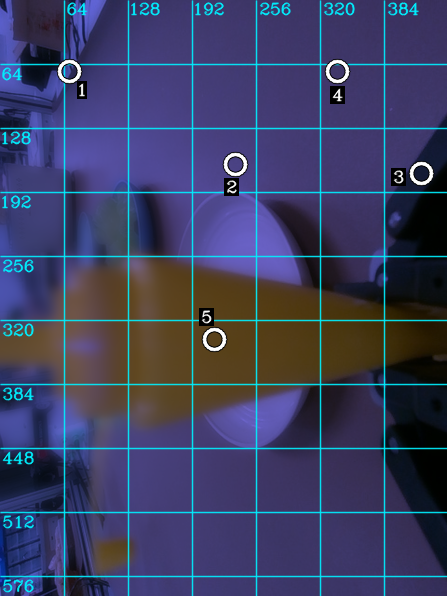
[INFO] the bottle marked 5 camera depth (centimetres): 6.3
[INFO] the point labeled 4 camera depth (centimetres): 20.7
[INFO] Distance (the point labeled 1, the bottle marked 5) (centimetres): 129.8
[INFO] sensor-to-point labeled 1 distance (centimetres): 106.8
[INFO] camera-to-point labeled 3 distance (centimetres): 9.7
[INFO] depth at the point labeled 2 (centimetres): 30.7
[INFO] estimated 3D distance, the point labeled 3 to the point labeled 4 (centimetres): 14.7
